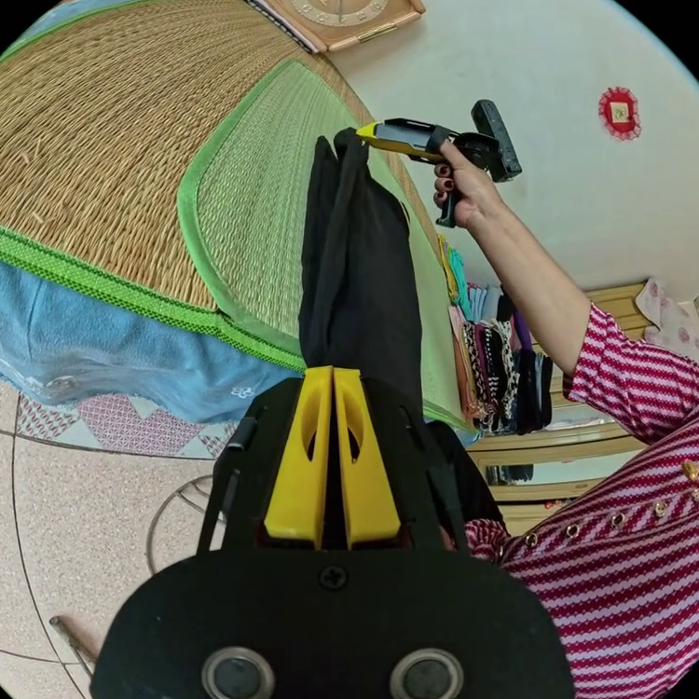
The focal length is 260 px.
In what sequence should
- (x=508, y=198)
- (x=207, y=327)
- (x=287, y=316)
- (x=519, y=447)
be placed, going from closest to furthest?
(x=207, y=327)
(x=287, y=316)
(x=508, y=198)
(x=519, y=447)

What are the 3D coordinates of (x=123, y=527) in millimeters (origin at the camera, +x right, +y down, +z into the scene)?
(-821, 619, 568)

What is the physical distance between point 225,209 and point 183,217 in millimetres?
65

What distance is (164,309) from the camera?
0.188m

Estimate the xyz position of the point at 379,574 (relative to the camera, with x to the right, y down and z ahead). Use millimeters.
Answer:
(7, 48, 43)

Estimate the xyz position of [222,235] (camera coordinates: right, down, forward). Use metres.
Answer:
(-0.140, -0.132, 0.259)

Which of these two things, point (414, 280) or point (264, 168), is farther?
point (414, 280)

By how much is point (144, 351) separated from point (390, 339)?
42.8 centimetres

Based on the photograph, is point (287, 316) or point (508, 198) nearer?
point (287, 316)

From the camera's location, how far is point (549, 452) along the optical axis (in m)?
2.174

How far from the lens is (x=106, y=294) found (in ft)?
0.477

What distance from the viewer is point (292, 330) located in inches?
12.99

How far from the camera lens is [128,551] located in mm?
542

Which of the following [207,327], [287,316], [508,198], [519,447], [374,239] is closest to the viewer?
[207,327]

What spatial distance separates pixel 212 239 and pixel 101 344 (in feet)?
0.509

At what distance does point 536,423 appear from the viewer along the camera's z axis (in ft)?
5.817

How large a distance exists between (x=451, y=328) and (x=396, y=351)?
51.45 inches

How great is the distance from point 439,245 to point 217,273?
2.170 m

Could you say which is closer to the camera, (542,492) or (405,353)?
(405,353)

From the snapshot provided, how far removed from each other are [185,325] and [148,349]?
0.179 feet

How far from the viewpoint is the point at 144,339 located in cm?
19.8

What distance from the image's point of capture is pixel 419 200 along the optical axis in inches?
69.83

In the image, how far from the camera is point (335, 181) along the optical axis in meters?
0.482
